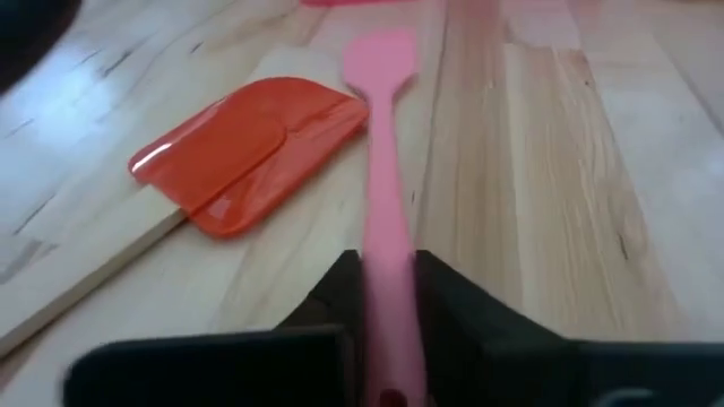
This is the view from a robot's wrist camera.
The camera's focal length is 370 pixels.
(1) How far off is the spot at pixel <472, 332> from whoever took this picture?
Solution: 6.4cm
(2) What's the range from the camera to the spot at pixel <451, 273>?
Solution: 8.9cm
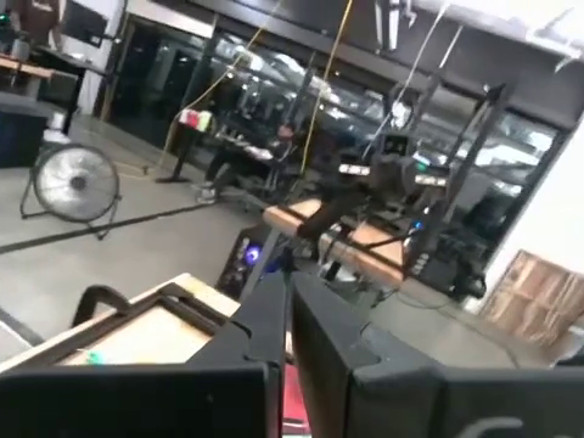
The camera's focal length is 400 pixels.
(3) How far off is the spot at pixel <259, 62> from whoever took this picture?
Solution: 466.9cm
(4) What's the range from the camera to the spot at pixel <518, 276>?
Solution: 449.6cm
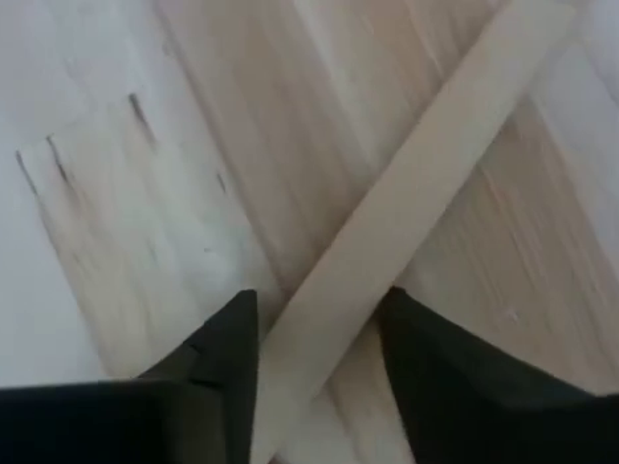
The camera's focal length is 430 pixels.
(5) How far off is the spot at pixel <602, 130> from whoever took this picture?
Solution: 8.9cm
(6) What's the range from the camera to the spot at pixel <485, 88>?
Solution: 8.9cm
